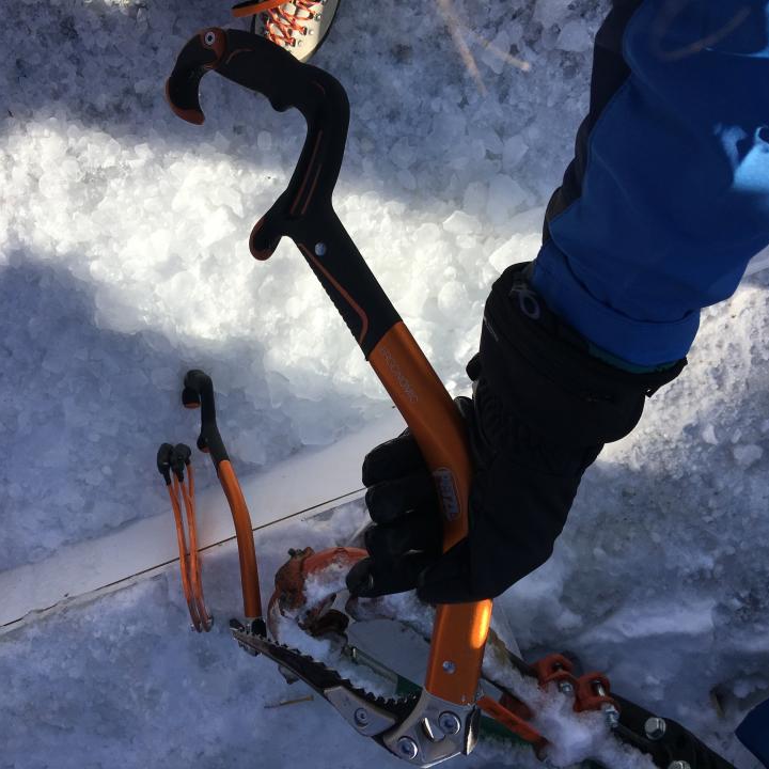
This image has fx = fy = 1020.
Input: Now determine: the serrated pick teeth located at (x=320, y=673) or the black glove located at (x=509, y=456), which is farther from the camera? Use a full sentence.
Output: Between the black glove located at (x=509, y=456) and the serrated pick teeth located at (x=320, y=673), the one that lies farther from the camera is the serrated pick teeth.
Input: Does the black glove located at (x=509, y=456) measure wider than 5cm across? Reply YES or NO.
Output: YES
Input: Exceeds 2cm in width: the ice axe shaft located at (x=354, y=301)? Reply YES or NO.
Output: YES
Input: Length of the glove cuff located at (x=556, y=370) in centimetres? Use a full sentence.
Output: At its longest, the glove cuff located at (x=556, y=370) measures roughly 11.2cm.
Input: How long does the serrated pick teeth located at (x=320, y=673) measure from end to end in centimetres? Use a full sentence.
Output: Measured along its longest side, the serrated pick teeth located at (x=320, y=673) is about 14.4cm.
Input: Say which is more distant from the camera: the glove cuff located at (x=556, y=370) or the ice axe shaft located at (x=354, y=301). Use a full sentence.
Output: Of the glove cuff located at (x=556, y=370) and the ice axe shaft located at (x=354, y=301), the one farther from the camera is the ice axe shaft.
